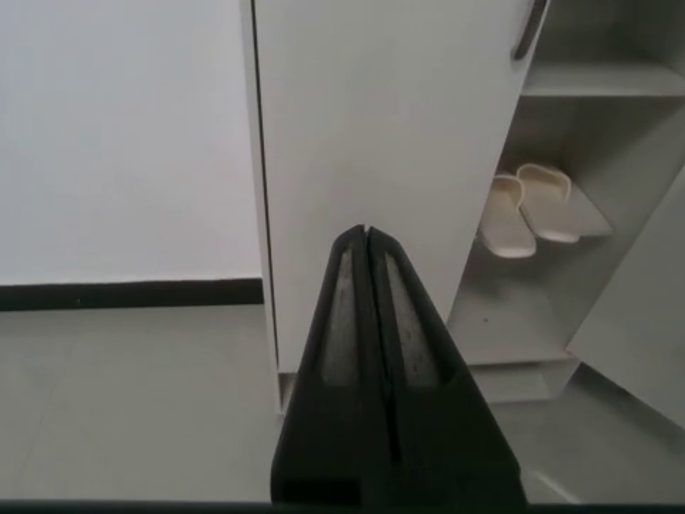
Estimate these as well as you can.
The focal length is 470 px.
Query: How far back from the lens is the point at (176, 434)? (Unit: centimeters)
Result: 84.2 cm.
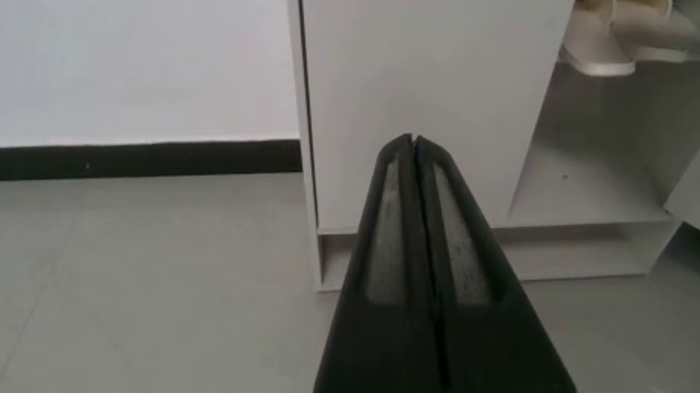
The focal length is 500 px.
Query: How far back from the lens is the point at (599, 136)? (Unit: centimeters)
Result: 82.4 cm.
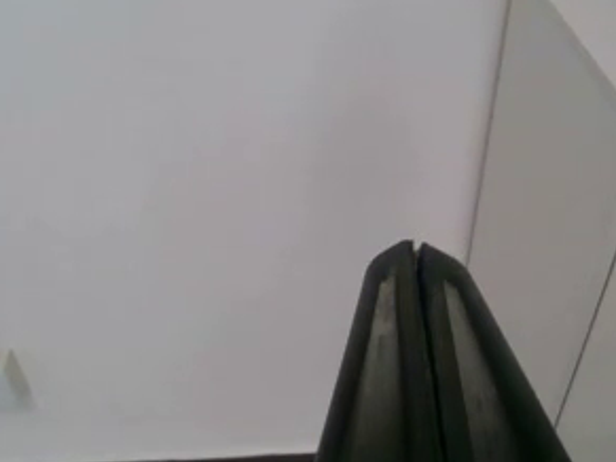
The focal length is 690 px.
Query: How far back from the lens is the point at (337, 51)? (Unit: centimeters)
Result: 66.5 cm.
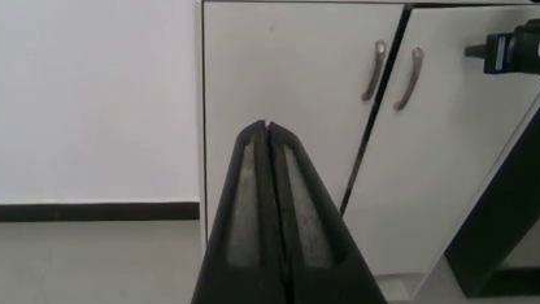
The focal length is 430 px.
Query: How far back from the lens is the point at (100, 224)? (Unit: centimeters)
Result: 122.2 cm.
